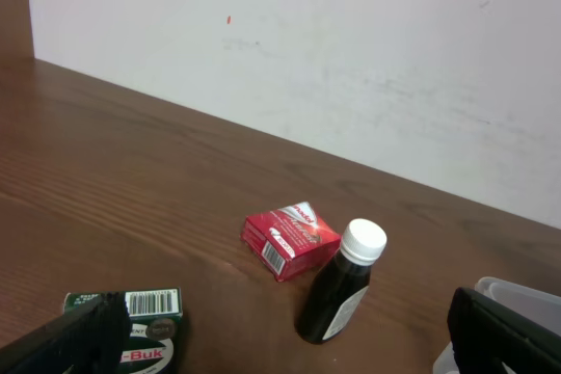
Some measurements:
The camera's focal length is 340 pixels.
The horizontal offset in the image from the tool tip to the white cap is 6.1 centimetres right.
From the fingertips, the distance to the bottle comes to 17.2 centimetres.
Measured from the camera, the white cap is 24.3 centimetres away.
